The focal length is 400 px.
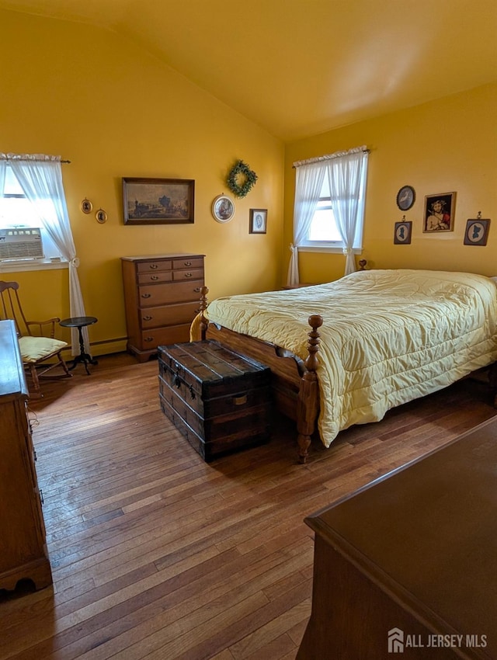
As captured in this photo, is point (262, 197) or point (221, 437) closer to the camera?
point (221, 437)

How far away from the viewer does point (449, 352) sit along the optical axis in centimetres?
318

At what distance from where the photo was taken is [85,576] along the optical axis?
5.77ft

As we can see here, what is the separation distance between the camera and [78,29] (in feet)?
13.0

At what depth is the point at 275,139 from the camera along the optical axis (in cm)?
554

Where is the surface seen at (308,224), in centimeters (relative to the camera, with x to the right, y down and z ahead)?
(82, -144, 540)

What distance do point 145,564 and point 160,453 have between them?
90 centimetres

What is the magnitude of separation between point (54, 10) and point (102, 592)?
4.72 meters

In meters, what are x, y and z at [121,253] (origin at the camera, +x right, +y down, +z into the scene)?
(-1.48, -0.89, 4.66)

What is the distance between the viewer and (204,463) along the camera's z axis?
8.45 feet

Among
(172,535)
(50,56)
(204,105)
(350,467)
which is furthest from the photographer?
(204,105)

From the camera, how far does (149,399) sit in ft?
11.6

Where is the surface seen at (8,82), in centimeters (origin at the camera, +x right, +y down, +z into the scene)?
(-224, -231, 372)

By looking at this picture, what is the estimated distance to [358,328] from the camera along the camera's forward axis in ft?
8.75

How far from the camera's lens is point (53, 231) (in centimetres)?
414

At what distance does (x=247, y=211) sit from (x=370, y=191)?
5.61 feet

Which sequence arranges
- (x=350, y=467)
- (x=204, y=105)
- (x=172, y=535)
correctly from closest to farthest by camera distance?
(x=172, y=535)
(x=350, y=467)
(x=204, y=105)

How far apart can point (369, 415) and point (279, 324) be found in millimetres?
872

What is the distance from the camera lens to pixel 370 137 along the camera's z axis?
448 cm

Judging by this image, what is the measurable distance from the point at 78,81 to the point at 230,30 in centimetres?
163

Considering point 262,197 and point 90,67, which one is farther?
point 262,197

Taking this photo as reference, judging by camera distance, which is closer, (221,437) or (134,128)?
(221,437)

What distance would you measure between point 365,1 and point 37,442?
155 inches
